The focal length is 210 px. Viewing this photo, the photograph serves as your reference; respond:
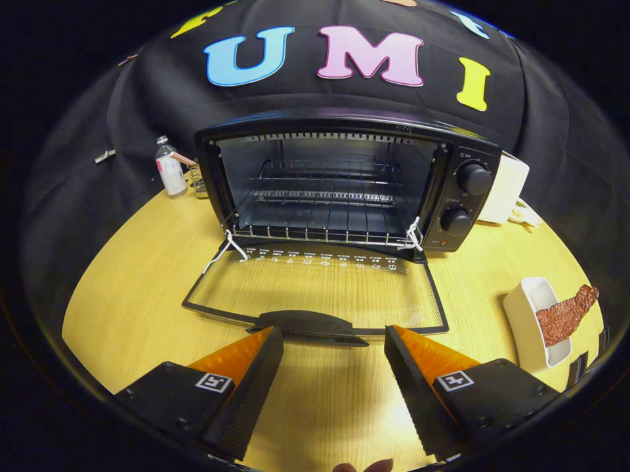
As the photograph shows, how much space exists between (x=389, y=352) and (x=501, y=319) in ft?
0.602

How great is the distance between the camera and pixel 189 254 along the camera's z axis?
309 millimetres

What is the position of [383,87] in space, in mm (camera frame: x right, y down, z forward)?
(196, -534, 484)

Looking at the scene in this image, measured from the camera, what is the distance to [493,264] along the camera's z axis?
0.239 meters

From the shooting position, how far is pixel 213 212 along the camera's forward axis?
0.410 meters

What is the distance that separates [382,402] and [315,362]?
80 millimetres

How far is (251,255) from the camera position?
29.8cm

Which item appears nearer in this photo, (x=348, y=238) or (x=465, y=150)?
(x=465, y=150)

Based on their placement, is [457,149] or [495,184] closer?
[457,149]

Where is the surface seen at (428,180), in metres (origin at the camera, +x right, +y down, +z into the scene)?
(0.114, -0.067, 0.192)

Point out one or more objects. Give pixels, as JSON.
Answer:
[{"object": "worktop", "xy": [136, 295]}, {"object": "toaster oven", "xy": [346, 180]}]

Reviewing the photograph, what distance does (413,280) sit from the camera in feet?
0.783

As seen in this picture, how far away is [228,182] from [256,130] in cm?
8.8

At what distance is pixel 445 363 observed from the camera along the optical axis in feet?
0.243

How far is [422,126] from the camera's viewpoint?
0.476ft

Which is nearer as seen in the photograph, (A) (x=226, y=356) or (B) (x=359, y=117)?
(A) (x=226, y=356)

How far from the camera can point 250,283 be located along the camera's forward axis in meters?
0.255

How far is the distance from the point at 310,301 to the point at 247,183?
20.2 cm
